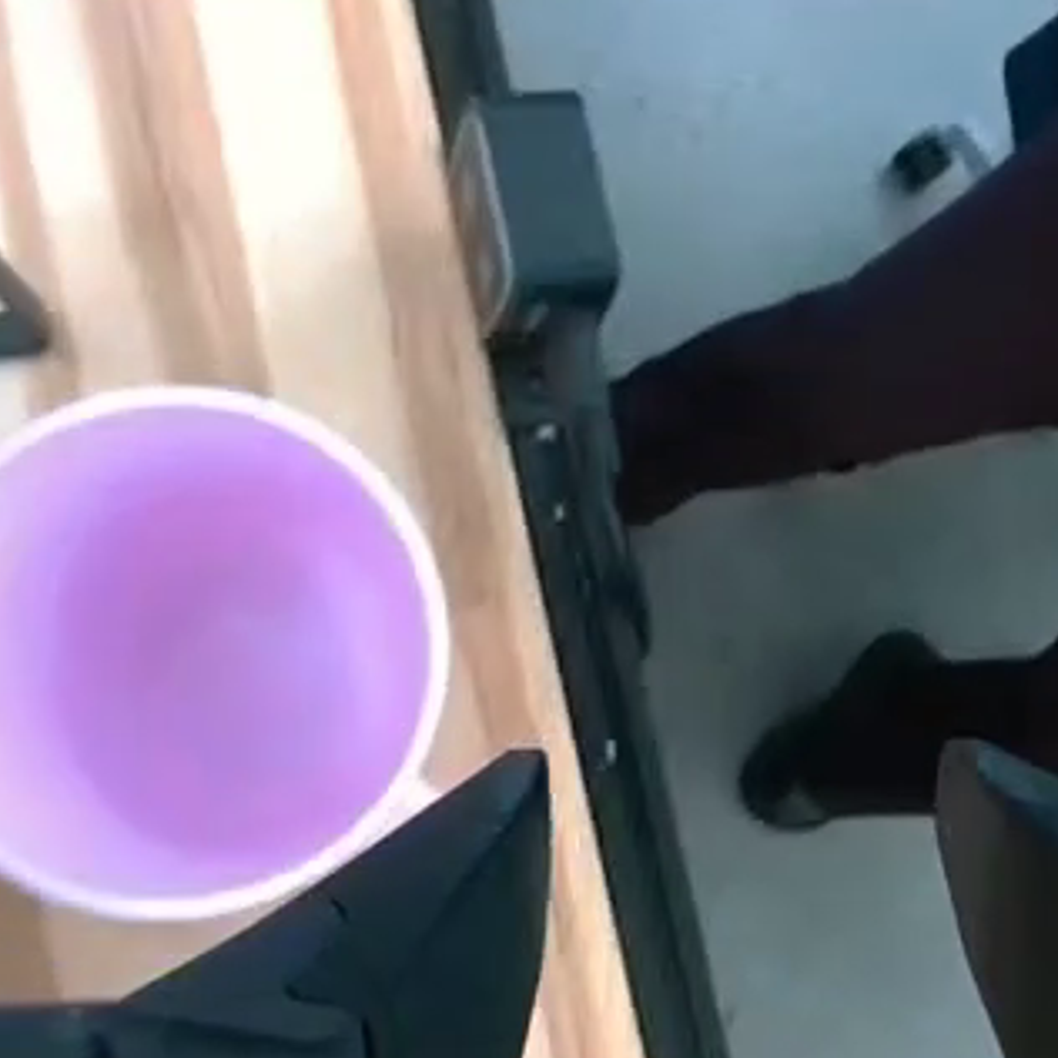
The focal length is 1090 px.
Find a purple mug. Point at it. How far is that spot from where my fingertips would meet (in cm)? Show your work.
Where the fingertips would meet: at (741, 793), depth ≈ 11.0 cm
Purple mug: at (165, 647), depth ≈ 25.1 cm
Ahead = object depth - fingertip depth = 25.1 - 11.0 = 14.1 cm
Right of the fingertips ≈ -12.1 cm
Down from the fingertips ≈ -0.9 cm
Total distance = sqrt(ahead^2 + right^2 + down^2) = sqrt(14.1^2 + (-12.1)^2 + (-0.9)^2) = 18.6 cm
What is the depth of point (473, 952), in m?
0.08
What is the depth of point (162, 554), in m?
0.23
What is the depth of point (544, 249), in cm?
23.1
